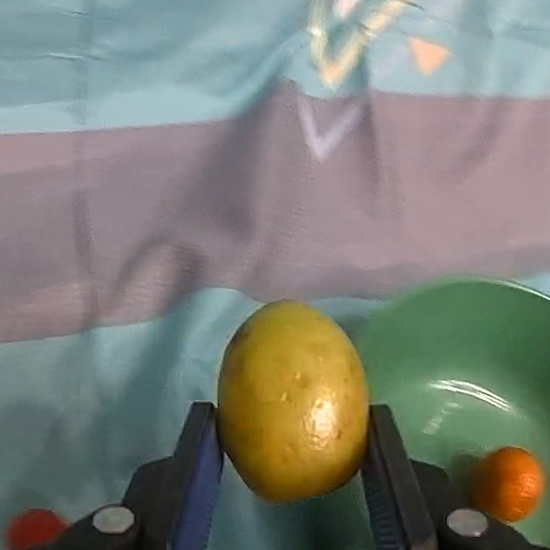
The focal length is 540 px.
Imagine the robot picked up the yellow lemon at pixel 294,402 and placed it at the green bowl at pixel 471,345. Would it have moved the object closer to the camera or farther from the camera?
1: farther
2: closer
1: farther
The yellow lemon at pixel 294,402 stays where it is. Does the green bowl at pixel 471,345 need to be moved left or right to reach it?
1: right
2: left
2: left
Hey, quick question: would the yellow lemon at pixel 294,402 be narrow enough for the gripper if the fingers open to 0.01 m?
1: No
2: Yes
1: No
